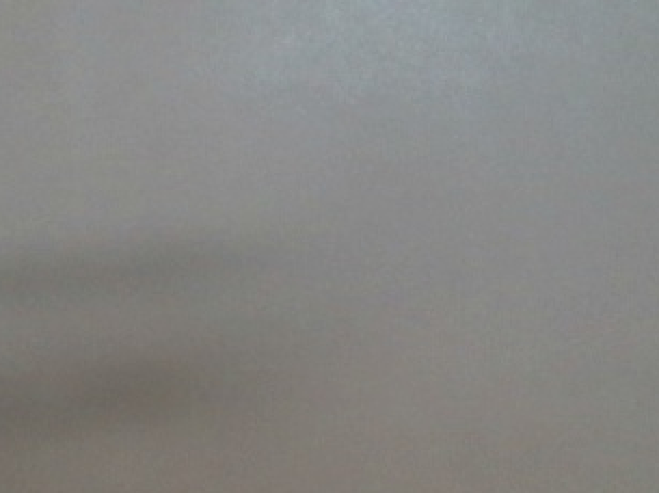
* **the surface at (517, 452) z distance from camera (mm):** 678
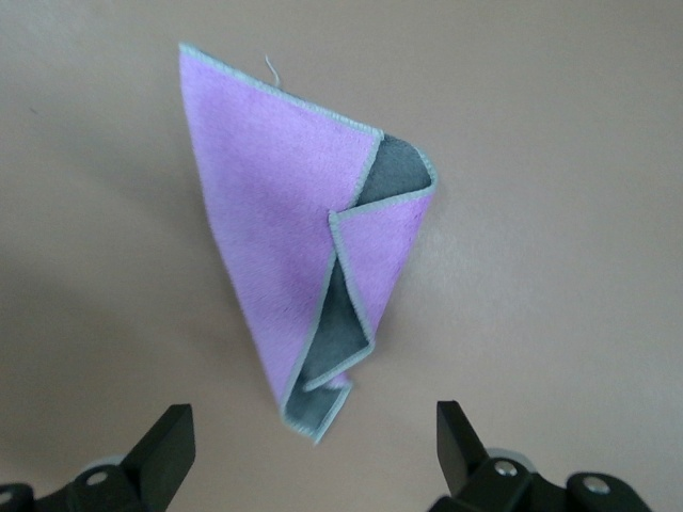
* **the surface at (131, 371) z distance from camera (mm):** 283
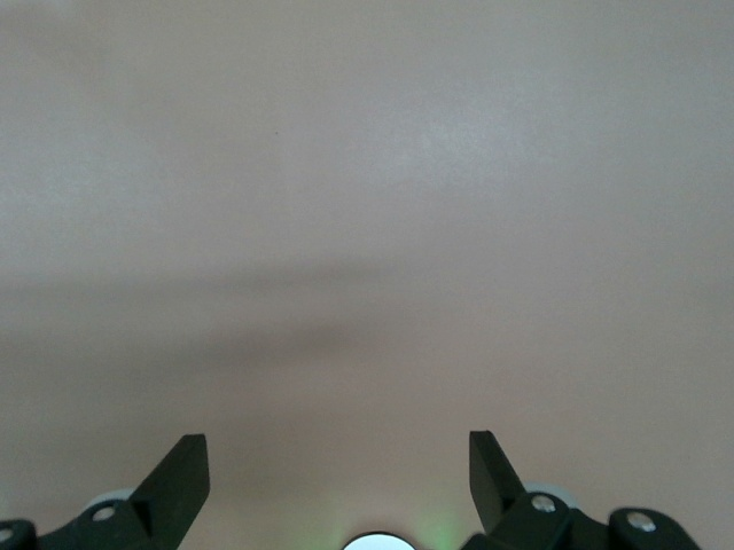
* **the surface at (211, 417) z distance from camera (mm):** 692
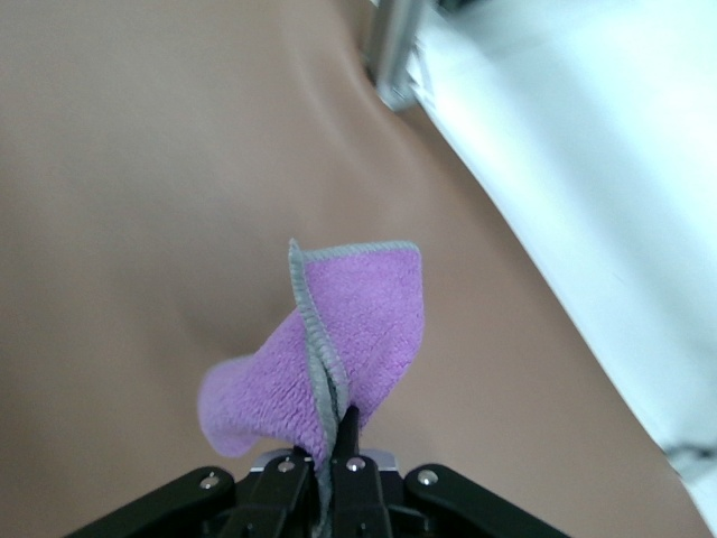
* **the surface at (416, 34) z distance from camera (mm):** 418
